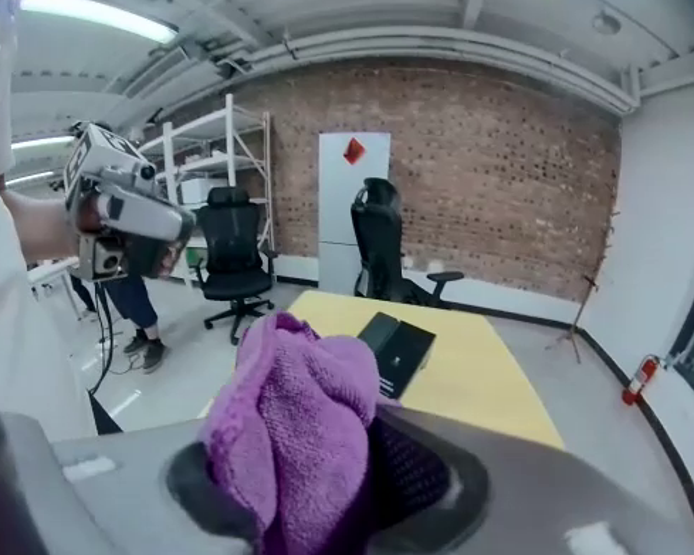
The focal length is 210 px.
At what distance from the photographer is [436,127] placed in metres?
1.71

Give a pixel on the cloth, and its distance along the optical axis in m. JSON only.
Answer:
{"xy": [293, 439], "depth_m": 0.060}

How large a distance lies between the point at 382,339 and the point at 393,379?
73 millimetres

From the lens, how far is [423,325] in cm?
54.9

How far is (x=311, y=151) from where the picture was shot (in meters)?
2.06

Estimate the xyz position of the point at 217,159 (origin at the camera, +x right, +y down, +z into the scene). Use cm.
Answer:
(-114.0, -110.2, 165.0)

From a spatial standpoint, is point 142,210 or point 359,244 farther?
point 359,244

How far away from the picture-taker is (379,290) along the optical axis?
1225 millimetres

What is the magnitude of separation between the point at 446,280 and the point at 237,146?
2.49 m

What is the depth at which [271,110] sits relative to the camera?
6.435 feet

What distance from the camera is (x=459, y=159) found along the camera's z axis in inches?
69.32

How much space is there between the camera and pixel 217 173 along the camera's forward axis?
227.0 centimetres

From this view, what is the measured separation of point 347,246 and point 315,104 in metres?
1.54

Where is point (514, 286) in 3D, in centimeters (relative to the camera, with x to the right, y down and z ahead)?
(173.6, 5.0, 194.8)

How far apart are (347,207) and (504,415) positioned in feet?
5.04

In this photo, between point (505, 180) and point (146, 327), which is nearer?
point (146, 327)

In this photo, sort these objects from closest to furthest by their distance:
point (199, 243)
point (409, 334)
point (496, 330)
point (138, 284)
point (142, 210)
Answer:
point (142, 210) → point (409, 334) → point (138, 284) → point (496, 330) → point (199, 243)

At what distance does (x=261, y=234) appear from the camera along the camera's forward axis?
2.39 meters

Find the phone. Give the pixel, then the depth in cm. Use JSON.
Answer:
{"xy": [396, 345], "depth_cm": 33.3}
